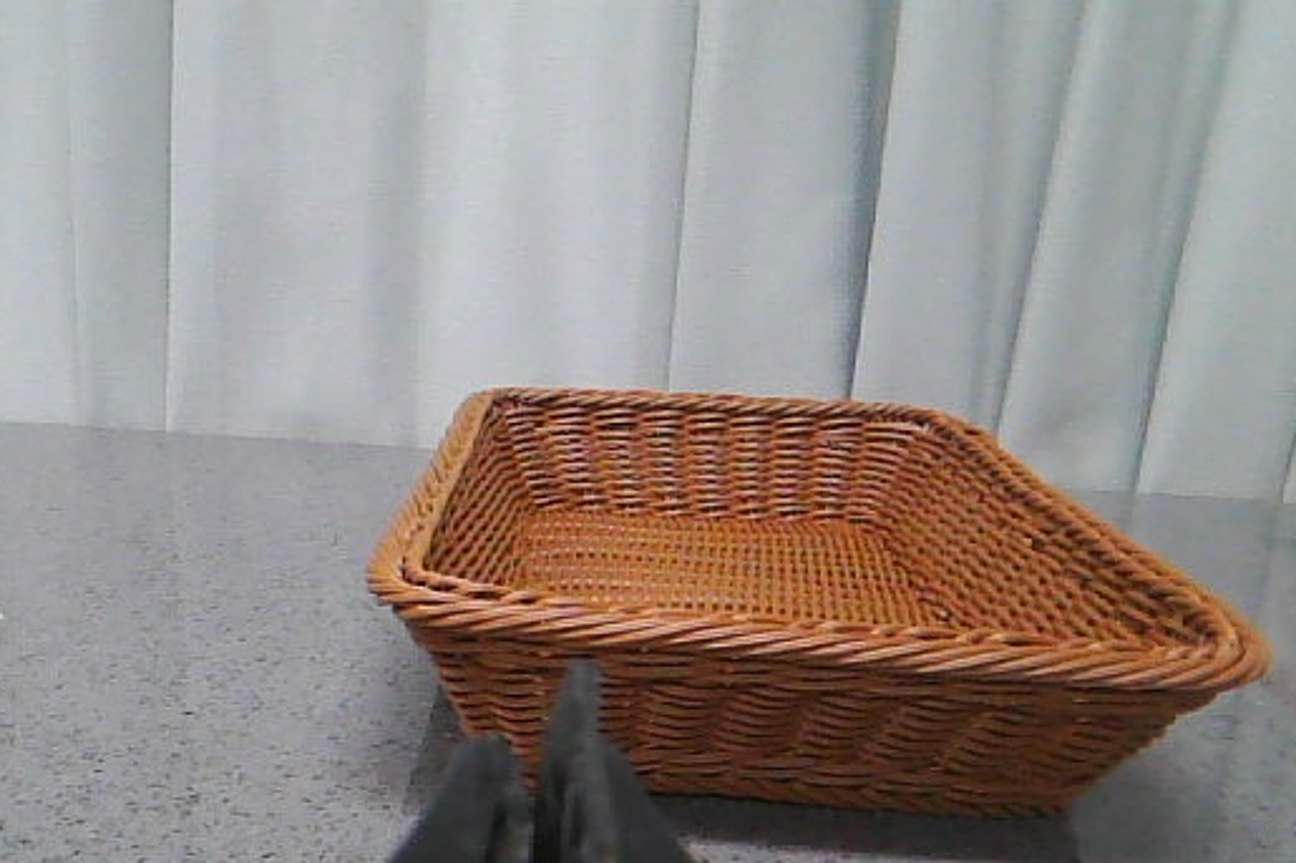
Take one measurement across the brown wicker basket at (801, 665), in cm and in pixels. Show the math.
Actual size ≈ 24.0 cm
Edge pixels: (368, 570), (1259, 633)
Apparent size = √((1259 - 368)² + (633 - 570)²) = 893 px
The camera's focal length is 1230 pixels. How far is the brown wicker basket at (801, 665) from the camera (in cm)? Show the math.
Distance = focal length × actual size / apparent size = 1230 × 24.0 / 893 = 33.1 cm
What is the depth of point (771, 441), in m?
0.628
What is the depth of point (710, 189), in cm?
74.3
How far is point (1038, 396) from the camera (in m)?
0.788
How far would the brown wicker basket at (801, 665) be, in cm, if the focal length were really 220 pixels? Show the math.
Distance = focal length × actual size / apparent size = 220 × 24.0 / 893 = 5.9 cm
